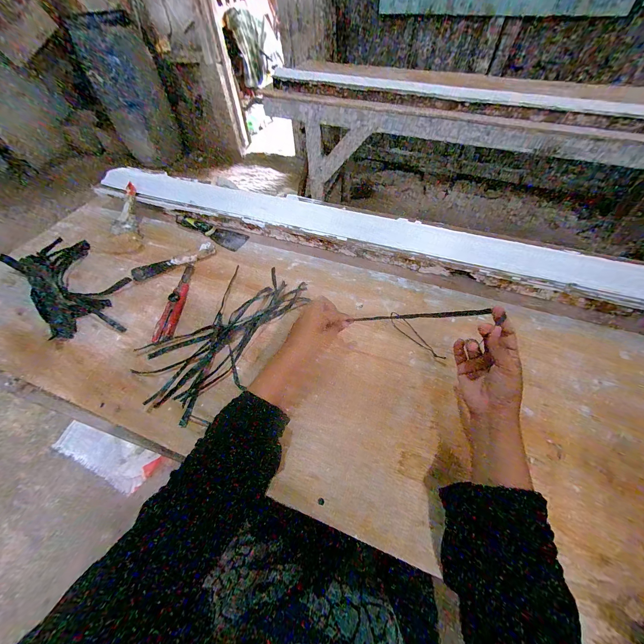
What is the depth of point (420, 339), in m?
0.476
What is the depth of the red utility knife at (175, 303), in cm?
53.4
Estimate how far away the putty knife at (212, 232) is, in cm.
65.2
